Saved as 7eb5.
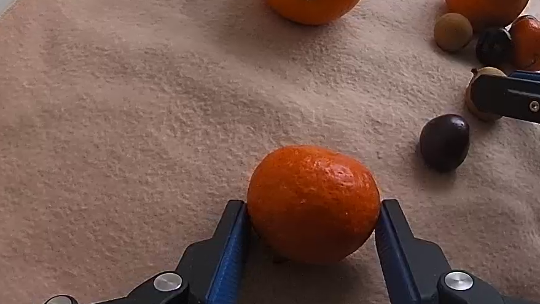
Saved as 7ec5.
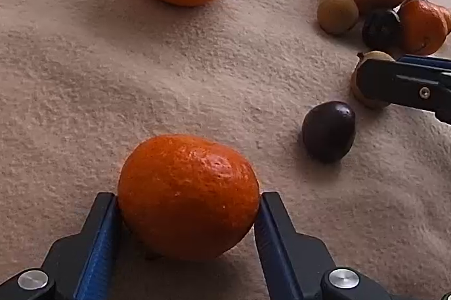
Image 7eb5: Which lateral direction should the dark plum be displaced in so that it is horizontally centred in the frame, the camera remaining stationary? Left.
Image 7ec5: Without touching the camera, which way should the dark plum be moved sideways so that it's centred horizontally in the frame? Left.
